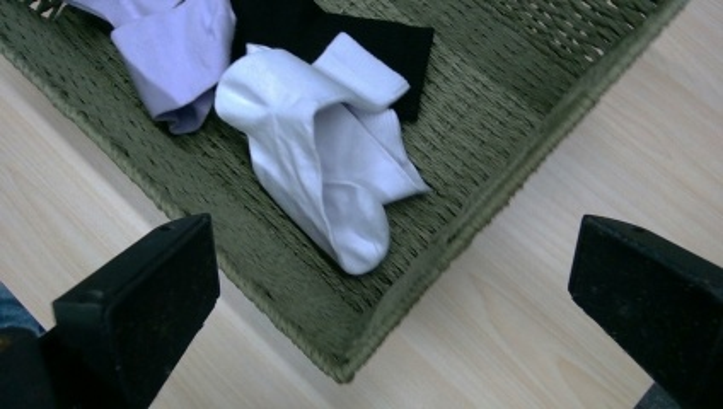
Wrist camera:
[request] How far from the camera would you say the white sock at 329,171 is?
A. 25.9cm
B. 18.4cm
C. 36.6cm
[reply] A.
[request] Give me the direct distance from the white sock at 329,171 to point 335,237.
A. 8.6cm
B. 4.6cm
[reply] B.
[request] Say the depth of point 38,154.
A. 31.6cm
B. 48.7cm
C. 75.1cm
[reply] A.
